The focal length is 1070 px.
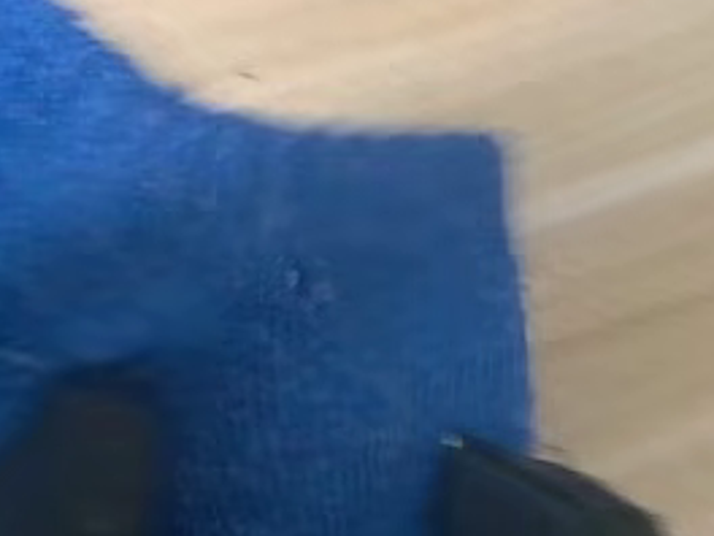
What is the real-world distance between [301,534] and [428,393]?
0.061ft

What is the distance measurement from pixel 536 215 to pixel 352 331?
0.111 ft

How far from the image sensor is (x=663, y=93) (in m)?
0.14

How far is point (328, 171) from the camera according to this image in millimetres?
113

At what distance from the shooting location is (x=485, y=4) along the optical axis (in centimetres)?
13.9

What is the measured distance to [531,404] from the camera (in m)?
0.11

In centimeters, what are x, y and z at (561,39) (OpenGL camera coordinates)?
(2.4, 2.8, -13.8)

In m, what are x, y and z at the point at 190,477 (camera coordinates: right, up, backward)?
(-0.016, -0.020, -0.097)

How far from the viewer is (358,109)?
13.1cm

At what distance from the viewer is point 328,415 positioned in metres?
0.10

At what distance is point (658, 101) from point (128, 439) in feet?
0.27

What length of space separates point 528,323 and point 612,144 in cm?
2.9

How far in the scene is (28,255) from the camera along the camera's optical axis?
3.97 inches

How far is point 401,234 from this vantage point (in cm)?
11.1

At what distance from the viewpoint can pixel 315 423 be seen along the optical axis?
0.334 ft

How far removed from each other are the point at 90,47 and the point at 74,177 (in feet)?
0.07

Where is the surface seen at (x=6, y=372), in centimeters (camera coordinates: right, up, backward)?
(-3.3, -1.0, -9.6)

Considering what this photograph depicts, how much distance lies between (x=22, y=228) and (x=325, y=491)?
39 mm
